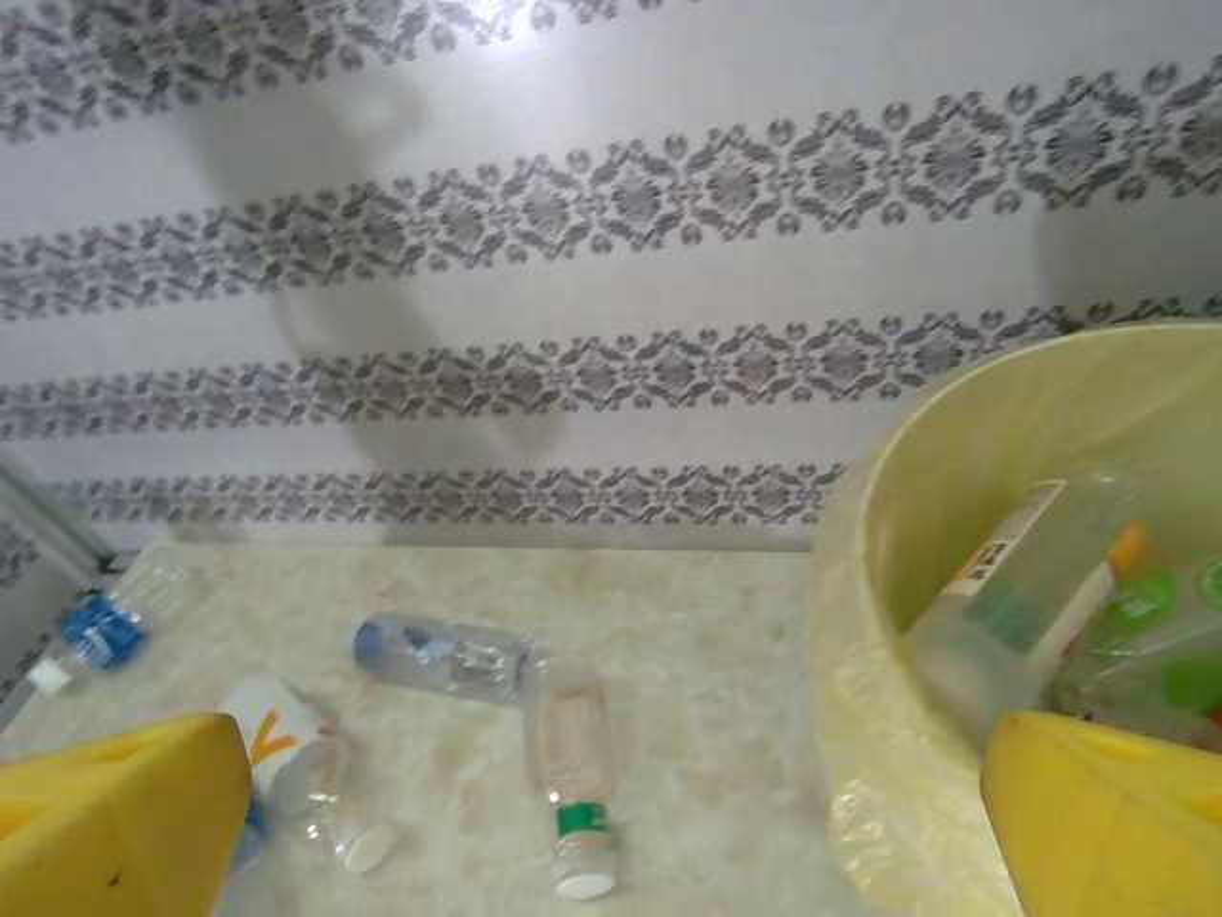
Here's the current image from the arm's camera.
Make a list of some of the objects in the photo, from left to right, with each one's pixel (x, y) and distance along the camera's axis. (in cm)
clear plastic bottle: [102, 633]; 71.8 cm
clear plastic bottle: [304, 776]; 55.4 cm
clear plastic bottle: [480, 663]; 59.2 cm
clear plastic bottle: [569, 749]; 57.7 cm
yellow trash bin: [909, 822]; 22.9 cm
clear plastic bottle: [993, 639]; 32.0 cm

